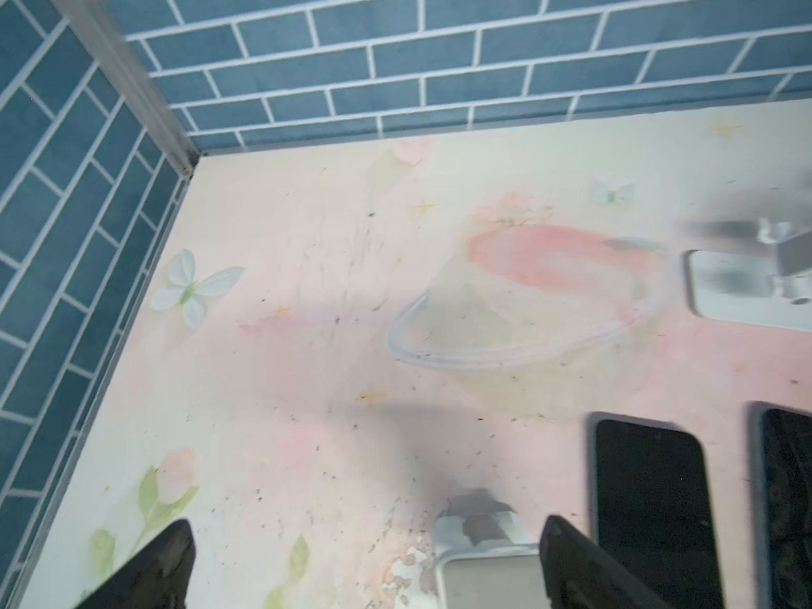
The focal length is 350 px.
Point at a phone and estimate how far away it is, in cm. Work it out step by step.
Position in the image: (653, 525)
Endpoints: (593, 524), (710, 508)
Apparent size = sqrt((710 - 593)**2 + (524 - 508)**2) = 118 px
Actual size ~ 7.9 cm
Distance from the camera = focal length * actual size / apparent size = 350 * 7.9 / 118 = 23.4 cm
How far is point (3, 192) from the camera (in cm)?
34.2
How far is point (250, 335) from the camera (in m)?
0.381
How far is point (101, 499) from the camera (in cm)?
33.2
